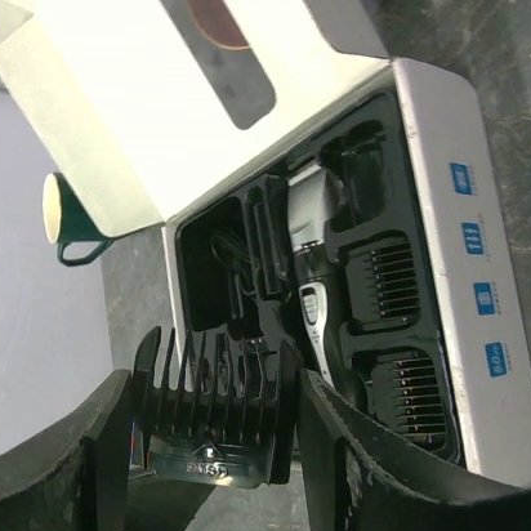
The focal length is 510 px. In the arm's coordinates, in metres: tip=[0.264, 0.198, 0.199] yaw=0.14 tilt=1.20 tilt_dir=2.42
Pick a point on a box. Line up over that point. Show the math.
Box: pixel (166, 103)
Spot straight below the gripper: (219, 380)
Error right in the picture ≈ -0.218 m
Error up in the picture ≈ 0.155 m
Picture right, in the arm's axes = (cos(yaw), sin(yaw)) = (cos(0.14), sin(0.14)) = (0.990, 0.140)
Picture up, in the arm's axes = (-sin(yaw), cos(yaw)) = (-0.140, 0.990)
Move = error right × picture right + error up × picture up = -0.218 × (0.990, 0.140) + 0.155 × (-0.140, 0.990) = (-0.238, 0.123) m
New position = tip + move = (0.264, 0.198) + (-0.238, 0.123) = (0.026, 0.321) m
Distance to move = √((-0.238)² + 0.123²) = 0.268 m
Lined up already (within 0.02 m)? 0.268 ≥ 0.02, so no
